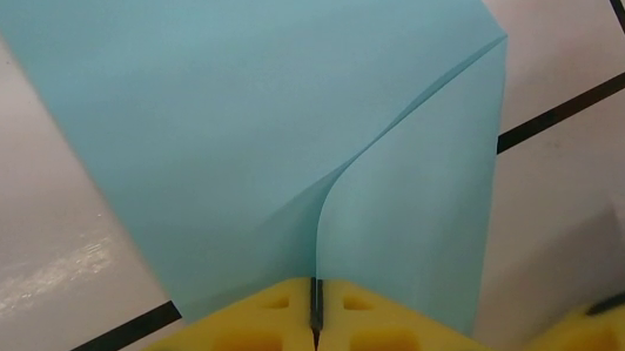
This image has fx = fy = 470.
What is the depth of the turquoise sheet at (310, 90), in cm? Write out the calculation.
True span ≈ 10.3 cm
Endpoints: (38, 90), (503, 90)
Apparent span = 503 - 38 = 465 px
Distance from the camera = focal length · true span / apparent span = 470 · 10.3 / 465 = 10.4 cm
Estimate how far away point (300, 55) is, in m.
0.10
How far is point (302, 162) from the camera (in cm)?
9.9
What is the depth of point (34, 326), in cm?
8.2
